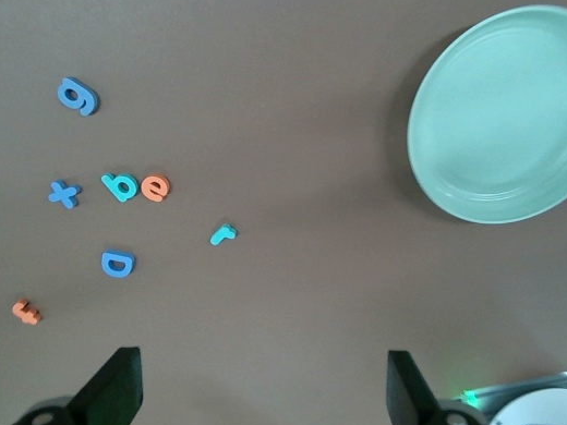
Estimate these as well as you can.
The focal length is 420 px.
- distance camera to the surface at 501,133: 15.7 inches
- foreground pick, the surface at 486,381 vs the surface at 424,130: The surface at 424,130
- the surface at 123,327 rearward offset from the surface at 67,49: 5.0 inches
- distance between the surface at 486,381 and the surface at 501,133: 13.3 inches
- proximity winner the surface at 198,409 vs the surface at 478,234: The surface at 478,234
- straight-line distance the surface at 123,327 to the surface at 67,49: 12.1 inches
